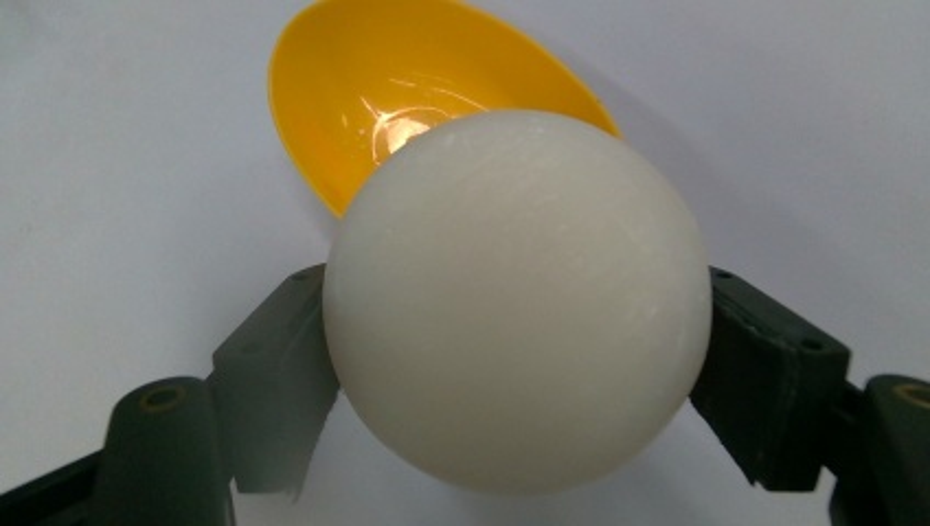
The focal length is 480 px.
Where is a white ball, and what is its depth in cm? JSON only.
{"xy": [518, 286], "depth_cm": 6.8}
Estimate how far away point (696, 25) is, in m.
0.191
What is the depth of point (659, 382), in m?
0.071
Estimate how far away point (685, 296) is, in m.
0.072
